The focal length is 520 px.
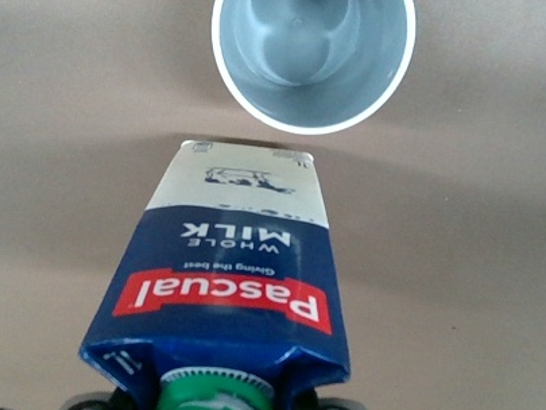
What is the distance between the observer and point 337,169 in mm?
327

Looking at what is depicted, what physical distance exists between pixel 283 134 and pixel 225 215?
0.502 ft

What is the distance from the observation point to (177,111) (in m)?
0.31

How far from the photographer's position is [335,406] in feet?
0.40

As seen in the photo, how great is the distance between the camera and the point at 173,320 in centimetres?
12.4

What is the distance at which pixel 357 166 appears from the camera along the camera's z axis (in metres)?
0.33

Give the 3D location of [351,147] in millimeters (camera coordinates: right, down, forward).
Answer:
(48, -35, 322)

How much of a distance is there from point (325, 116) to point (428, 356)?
0.23 m

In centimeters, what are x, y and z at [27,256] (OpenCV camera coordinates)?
(-16.6, 3.5, 34.7)

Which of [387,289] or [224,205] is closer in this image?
[224,205]

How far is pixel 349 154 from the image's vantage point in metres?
0.32

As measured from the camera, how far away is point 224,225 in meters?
0.17

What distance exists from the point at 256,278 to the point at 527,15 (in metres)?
0.25

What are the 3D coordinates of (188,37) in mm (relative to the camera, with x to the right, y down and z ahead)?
(-49, -96, 296)

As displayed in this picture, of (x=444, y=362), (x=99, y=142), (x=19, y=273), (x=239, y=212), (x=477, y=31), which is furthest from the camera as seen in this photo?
(x=444, y=362)

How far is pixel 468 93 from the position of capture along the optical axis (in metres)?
0.31

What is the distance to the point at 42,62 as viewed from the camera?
0.984 ft

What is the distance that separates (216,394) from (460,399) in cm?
33.2

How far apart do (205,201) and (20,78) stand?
189 mm

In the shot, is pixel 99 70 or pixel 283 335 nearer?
pixel 283 335

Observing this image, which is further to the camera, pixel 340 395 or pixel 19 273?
pixel 340 395

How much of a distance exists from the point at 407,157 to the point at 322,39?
0.09 m

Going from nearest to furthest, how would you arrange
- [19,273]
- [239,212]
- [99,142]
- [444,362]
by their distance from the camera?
[239,212] → [99,142] → [19,273] → [444,362]
